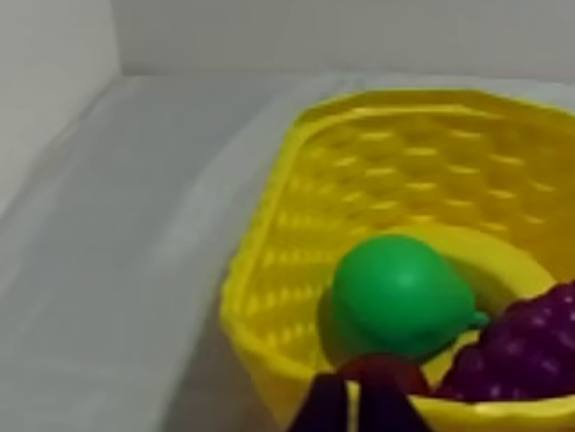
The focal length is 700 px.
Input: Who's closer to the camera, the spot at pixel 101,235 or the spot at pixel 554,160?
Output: The spot at pixel 554,160 is the nearer one.
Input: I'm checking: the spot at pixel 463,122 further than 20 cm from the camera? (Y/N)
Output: Y
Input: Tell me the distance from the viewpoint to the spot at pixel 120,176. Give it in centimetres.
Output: Its depth is about 56.9 cm.
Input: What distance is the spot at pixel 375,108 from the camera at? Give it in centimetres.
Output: Close to 39.5 cm.
